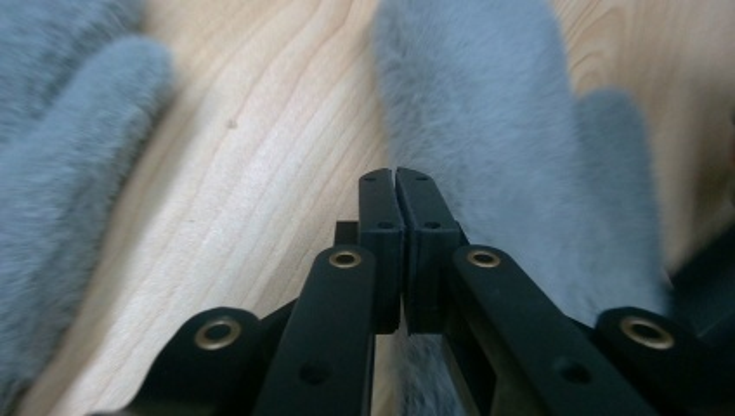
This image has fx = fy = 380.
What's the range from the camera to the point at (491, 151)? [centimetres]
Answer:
Maybe 13.8cm.
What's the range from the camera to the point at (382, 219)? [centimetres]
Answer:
Maybe 8.6cm.
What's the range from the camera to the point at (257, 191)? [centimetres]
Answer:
Maybe 13.7cm.
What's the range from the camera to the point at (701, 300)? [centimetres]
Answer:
Maybe 8.8cm.
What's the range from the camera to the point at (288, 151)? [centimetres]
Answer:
Maybe 14.4cm.
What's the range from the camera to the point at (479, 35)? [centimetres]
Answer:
Maybe 16.3cm.
